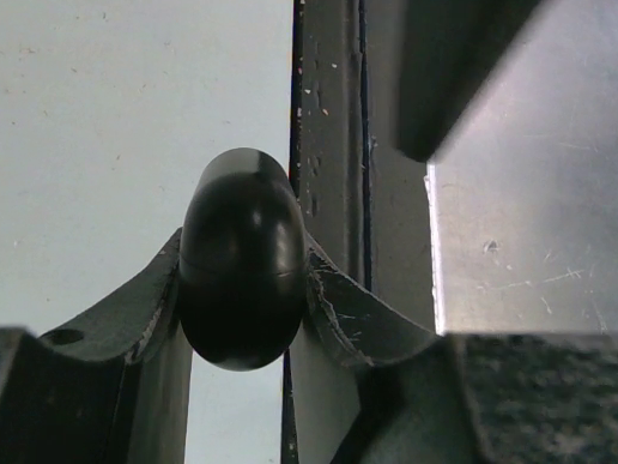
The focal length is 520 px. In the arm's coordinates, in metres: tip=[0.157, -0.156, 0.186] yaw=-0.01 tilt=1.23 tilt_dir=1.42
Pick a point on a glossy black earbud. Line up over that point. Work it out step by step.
Glossy black earbud: at (242, 235)
Going straight down, the gripper lands at: (137, 302)
Gap right in the picture ~ -0.020 m (as if seen from straight overhead; perspective puts the point's pixel right of the landing spot)
Gap up in the picture ~ -0.010 m (as if seen from straight overhead; perspective puts the point's pixel above the landing spot)
Picture right, in the arm's axes = (cos(yaw), sin(yaw)) = (cos(-0.01), sin(-0.01)) = (1.000, -0.010)
Picture up, in the arm's axes = (-sin(yaw), cos(yaw)) = (0.010, 1.000)
Move = gap right * picture right + gap up * picture up = -0.020 * (1.000, -0.010) + (-0.010) * (0.010, 1.000) = (-0.020, -0.010) m
Target = tip + move = (0.157, -0.156) + (-0.020, -0.010) = (0.137, -0.166) m
Length of the move = sqrt((-0.020)**2 + (-0.010)**2) = 0.022 m
Lined up before moving (within 0.02 m)? 0.022 >= 0.02, so no
